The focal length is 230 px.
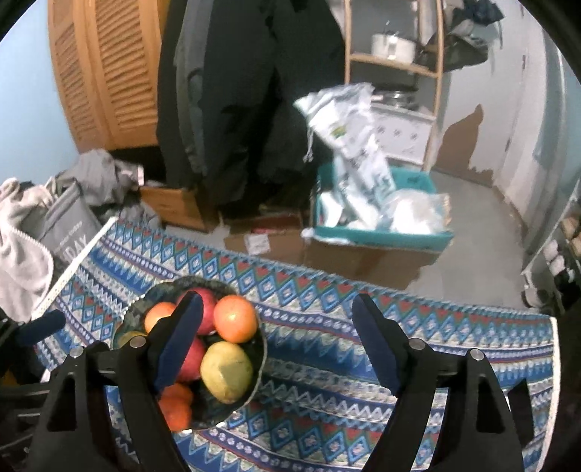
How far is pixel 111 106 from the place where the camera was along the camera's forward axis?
0.566 m

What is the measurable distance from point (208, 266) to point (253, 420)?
26.8cm

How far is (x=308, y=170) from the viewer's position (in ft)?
1.966

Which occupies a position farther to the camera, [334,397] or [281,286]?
[281,286]

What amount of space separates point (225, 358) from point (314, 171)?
20.21 inches

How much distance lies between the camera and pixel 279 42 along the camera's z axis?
1.287 ft

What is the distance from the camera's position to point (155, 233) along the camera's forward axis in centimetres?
44.6

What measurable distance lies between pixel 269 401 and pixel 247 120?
21.10 inches

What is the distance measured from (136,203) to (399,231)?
3.238 feet

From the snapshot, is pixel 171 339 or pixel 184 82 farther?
pixel 184 82

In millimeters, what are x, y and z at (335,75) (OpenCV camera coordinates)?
(136, -457, 539)

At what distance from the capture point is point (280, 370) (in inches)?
10.73

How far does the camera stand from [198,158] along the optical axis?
0.563 meters

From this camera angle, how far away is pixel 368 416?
0.738ft

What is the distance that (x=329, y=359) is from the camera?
0.272 metres

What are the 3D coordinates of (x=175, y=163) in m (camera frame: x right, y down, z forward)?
(-0.334, -0.213, 0.598)

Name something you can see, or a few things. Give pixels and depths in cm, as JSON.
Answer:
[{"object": "bowl", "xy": [262, 354], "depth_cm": 25.4}]

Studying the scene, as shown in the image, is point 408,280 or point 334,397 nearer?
point 334,397
